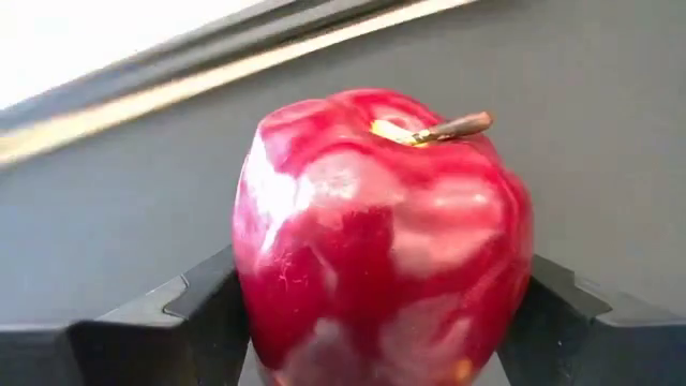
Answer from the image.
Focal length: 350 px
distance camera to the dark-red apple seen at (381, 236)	0.059 m.
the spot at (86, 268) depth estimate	0.261 m.
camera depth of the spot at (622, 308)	0.061 m.
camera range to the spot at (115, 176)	0.252 m.
